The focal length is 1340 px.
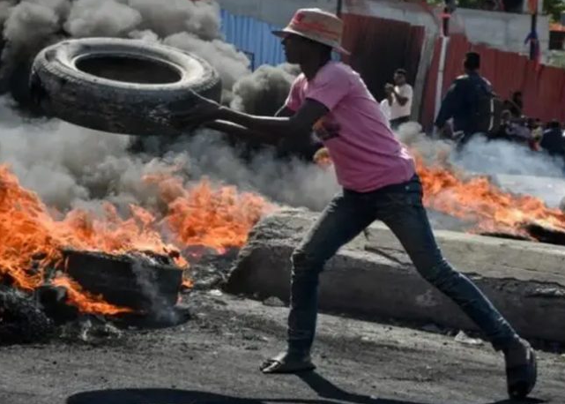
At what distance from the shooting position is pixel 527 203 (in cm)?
1240

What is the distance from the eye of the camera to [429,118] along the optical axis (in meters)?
26.1

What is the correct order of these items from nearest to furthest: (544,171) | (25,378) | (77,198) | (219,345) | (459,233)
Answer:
(25,378), (219,345), (459,233), (77,198), (544,171)

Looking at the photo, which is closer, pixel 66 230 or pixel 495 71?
pixel 66 230

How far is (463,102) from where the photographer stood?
1582cm

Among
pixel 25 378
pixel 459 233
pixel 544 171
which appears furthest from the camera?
pixel 544 171

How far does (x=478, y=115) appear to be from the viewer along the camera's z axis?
1580cm

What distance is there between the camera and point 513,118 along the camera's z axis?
74.2 ft

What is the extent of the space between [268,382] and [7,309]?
134cm

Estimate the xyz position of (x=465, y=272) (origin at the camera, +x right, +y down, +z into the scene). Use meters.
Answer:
(1.09, 0.42, 8.00)

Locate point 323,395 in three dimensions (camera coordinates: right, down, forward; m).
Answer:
(0.18, 0.85, 5.90)

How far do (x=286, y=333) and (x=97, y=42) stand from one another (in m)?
2.90

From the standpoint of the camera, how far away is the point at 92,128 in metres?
7.45

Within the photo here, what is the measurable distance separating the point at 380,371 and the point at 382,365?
0.58ft

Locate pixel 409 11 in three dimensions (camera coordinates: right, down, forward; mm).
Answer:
(3113, -4680, 32976)

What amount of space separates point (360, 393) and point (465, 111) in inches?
404

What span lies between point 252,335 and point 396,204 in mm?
1512

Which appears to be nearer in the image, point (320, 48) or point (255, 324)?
point (320, 48)

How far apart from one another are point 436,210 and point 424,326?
11.4 feet

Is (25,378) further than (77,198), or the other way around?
(77,198)

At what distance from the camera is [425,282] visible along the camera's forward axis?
8.06m

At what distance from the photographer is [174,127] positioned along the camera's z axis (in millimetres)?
6592

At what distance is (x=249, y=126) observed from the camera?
592cm
